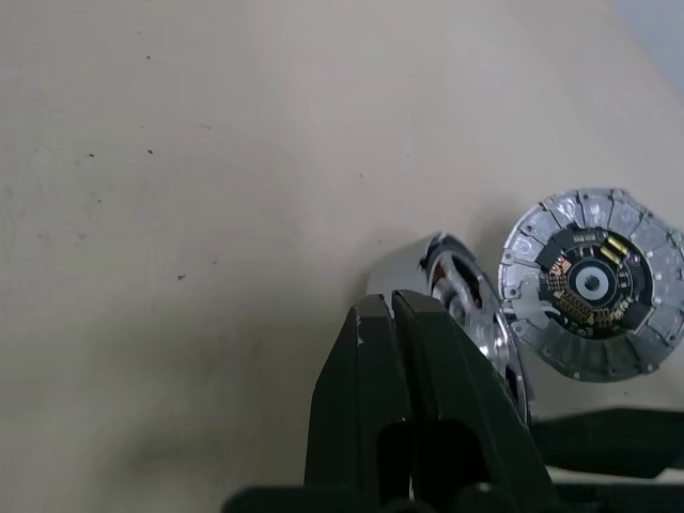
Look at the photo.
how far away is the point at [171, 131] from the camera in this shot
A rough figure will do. around 7 in
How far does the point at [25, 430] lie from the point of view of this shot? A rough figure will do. around 4 in
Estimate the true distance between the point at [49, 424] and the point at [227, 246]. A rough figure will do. around 3 in
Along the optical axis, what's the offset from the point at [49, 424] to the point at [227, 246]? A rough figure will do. around 2 in
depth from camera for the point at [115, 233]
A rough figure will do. around 6 in
